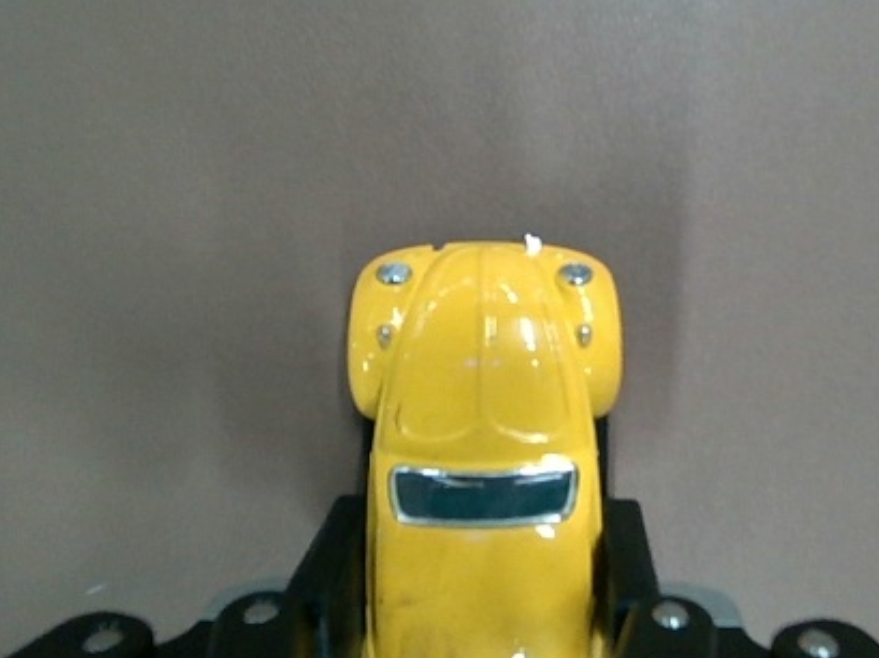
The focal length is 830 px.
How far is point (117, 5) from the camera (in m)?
0.146
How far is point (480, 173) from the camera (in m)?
0.154
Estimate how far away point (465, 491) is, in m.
0.123
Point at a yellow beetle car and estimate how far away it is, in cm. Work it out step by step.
Pixel: (482, 476)
Edges: (368, 495), (600, 495)
Size in the image = 600 - 368 = 232 px
Actual size ≈ 3.5 cm
Depth = focal length * actual size / size in the image = 830 * 3.5 / 232 = 12.5 cm
